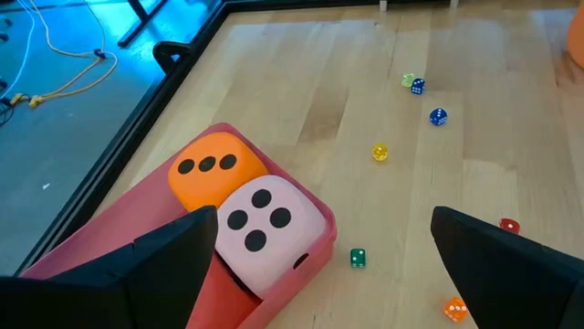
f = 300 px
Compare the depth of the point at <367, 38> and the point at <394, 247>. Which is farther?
the point at <367, 38>
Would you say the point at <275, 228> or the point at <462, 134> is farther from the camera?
the point at <462, 134>
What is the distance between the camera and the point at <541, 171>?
30.8 centimetres
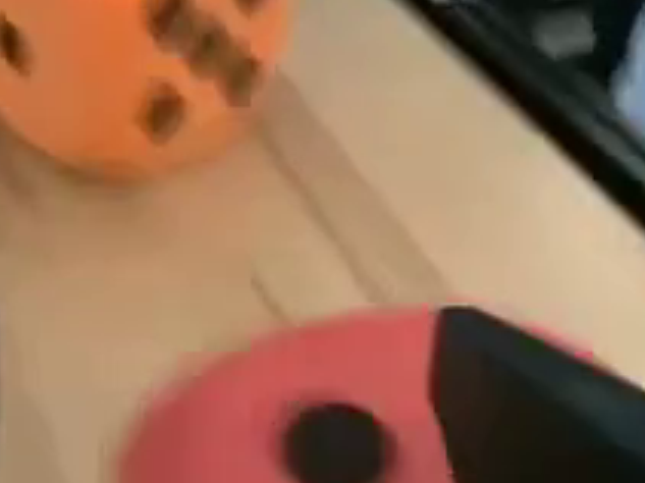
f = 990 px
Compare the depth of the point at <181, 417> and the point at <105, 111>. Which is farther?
the point at <105, 111>
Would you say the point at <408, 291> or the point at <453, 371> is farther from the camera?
the point at <408, 291>
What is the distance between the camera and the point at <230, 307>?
26.7 centimetres
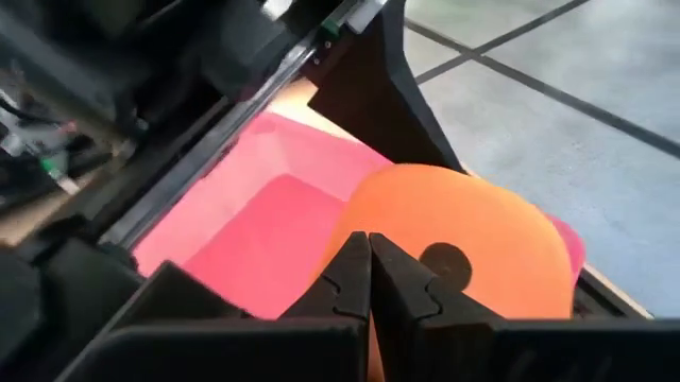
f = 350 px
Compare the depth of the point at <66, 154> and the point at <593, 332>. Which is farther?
the point at <66, 154>
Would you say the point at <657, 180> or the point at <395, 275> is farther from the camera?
the point at <657, 180>
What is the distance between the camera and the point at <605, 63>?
168.1 centimetres
